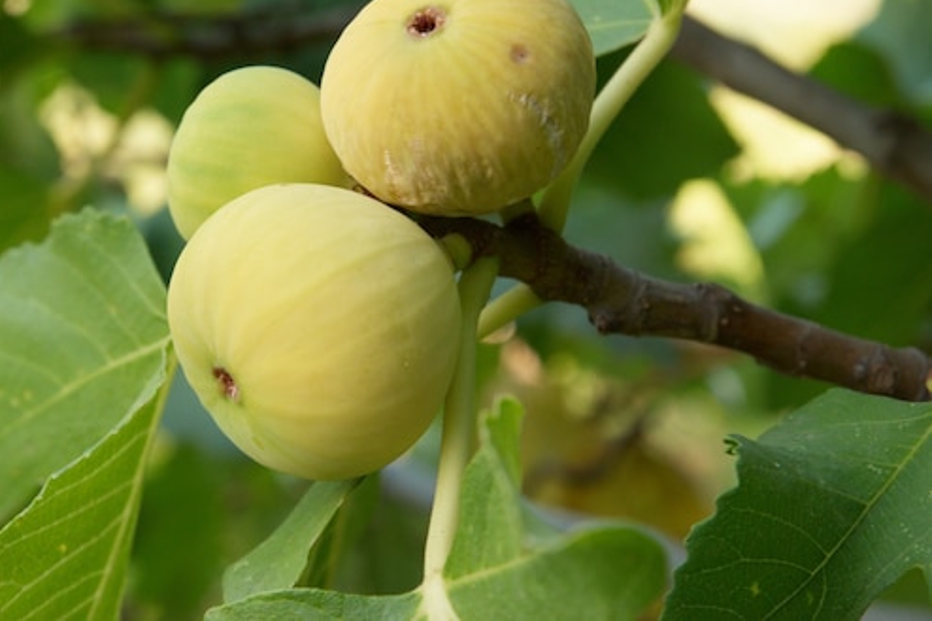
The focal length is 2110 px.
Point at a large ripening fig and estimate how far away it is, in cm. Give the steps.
Pixel: (316, 329)
Endpoints: (221, 208), (410, 446)
Apparent size = √((410 − 221)² + (446 − 208)²) = 304 px
Actual size ≈ 4.9 cm
Distance = focal length × actual size / apparent size = 2110 × 4.9 / 304 = 34.0 cm
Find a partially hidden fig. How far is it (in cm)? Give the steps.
Pixel: (248, 142)
Endpoints: (168, 191), (319, 100)
Apparent size = √((319 − 168)² + (191 − 100)²) = 176 px
Actual size ≈ 3.1 cm
Distance = focal length × actual size / apparent size = 2110 × 3.1 / 176 = 37.2 cm
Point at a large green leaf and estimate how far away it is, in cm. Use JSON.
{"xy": [27, 374], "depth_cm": 44.2}
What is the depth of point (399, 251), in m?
0.341
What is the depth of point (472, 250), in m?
0.369
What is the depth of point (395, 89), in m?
0.343
